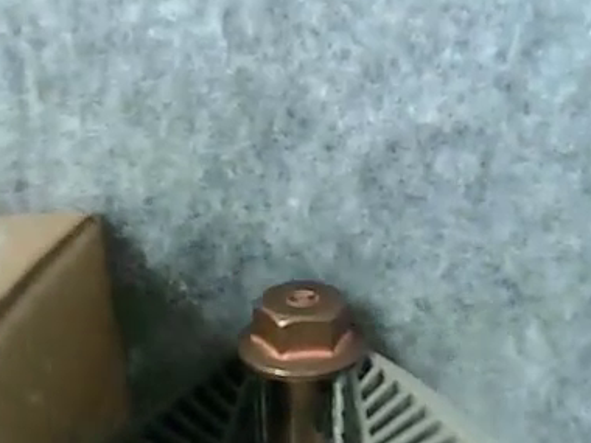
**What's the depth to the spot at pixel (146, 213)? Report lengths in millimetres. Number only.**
115

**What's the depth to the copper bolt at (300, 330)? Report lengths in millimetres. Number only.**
107

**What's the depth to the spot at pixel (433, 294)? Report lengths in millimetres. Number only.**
118

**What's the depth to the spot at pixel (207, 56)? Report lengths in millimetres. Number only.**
105

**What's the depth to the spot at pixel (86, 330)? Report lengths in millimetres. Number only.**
109

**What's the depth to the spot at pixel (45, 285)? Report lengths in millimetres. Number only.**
98

